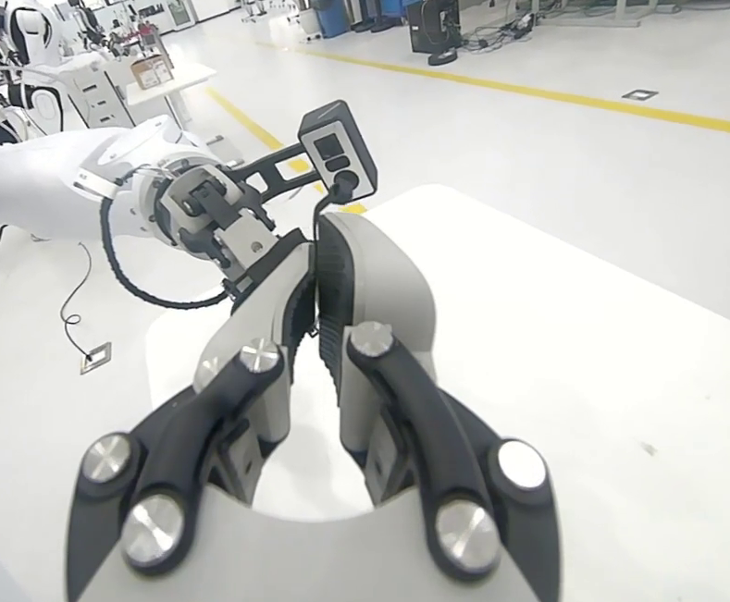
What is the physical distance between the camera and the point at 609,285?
0.547m

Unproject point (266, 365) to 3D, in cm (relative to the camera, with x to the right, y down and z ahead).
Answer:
(-2.0, 1.2, 8.3)

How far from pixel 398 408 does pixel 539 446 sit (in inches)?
15.65

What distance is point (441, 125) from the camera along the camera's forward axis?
2.428 m

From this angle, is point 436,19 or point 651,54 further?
point 436,19

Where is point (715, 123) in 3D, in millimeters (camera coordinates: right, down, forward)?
(1491, -786, 1890)

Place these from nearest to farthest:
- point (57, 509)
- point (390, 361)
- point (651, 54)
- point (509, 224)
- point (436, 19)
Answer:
point (390, 361) < point (509, 224) < point (57, 509) < point (651, 54) < point (436, 19)

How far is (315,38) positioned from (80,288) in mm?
4203

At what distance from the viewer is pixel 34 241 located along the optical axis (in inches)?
95.11

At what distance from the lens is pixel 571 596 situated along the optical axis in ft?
1.163

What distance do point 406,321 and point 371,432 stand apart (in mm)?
26

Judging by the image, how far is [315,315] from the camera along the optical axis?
0.385 feet

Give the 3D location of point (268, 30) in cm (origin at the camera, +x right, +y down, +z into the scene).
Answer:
(-130.3, -365.7, 496.1)

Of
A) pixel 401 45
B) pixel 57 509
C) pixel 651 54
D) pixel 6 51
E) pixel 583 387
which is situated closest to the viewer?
pixel 583 387

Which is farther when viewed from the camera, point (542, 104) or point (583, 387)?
point (542, 104)

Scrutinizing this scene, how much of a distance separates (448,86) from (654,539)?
3036mm

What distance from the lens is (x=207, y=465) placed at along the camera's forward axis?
0.072 m

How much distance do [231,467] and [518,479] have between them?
4.9cm

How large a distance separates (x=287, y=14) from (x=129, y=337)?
205.60 inches

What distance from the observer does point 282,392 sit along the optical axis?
87 millimetres

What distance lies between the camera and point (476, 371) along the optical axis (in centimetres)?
49.6

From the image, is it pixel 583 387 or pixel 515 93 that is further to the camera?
pixel 515 93

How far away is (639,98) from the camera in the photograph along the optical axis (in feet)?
7.130
